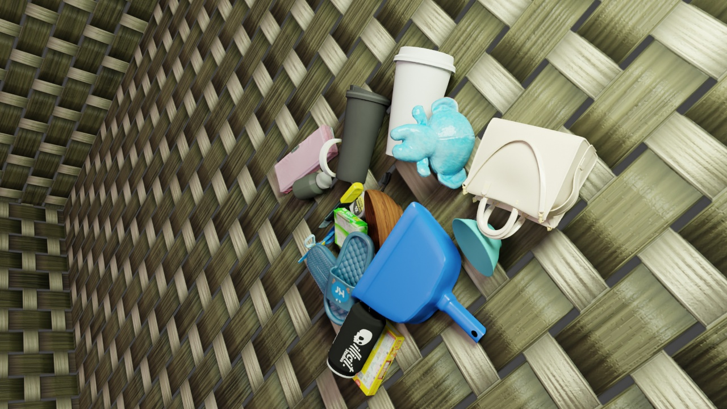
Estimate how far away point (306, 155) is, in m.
1.40
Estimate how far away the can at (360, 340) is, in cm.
109.6
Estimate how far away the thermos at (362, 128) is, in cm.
122.8
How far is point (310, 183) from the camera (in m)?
1.33
